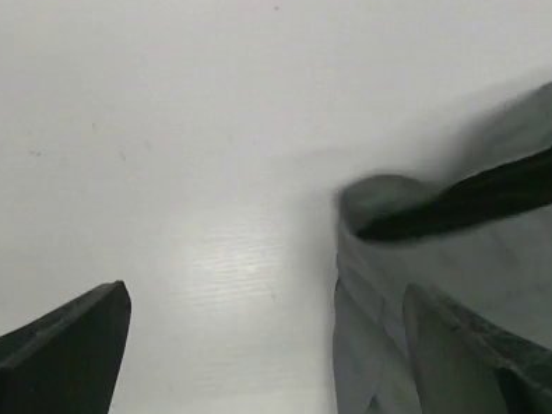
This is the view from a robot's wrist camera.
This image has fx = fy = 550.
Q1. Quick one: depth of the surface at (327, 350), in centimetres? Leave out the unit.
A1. 36.0

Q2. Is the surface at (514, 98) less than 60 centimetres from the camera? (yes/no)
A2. Yes

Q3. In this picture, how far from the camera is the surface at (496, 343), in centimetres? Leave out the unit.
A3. 9.6

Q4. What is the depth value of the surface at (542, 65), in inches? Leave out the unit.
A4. 14.3

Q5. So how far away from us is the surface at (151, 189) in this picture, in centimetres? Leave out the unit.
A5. 38.7

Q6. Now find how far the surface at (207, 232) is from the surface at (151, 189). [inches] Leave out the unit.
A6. 2.0

